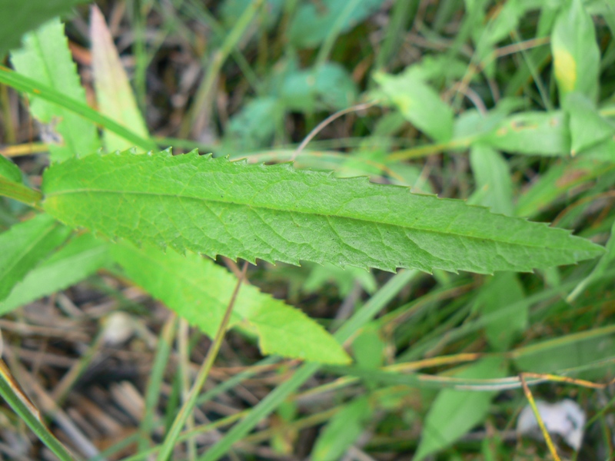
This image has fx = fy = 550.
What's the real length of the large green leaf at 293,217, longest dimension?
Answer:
8.7 cm
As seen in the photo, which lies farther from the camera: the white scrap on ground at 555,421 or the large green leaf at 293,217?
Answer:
the white scrap on ground
